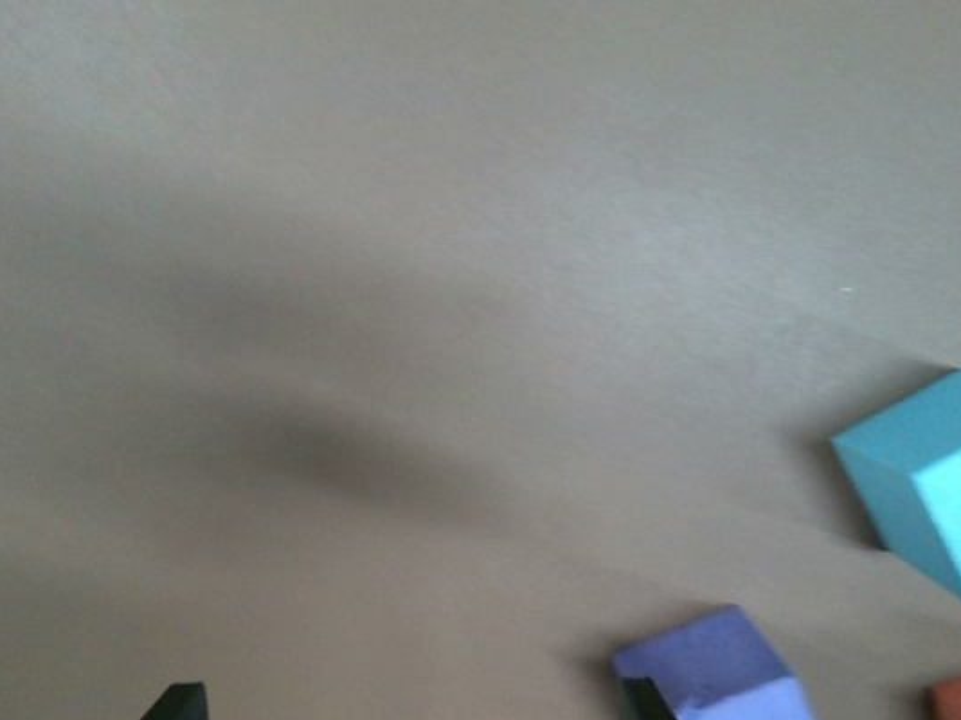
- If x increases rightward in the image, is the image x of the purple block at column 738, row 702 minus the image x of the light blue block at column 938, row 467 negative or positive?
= negative
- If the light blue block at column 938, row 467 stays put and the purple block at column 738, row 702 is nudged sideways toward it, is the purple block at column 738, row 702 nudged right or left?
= right
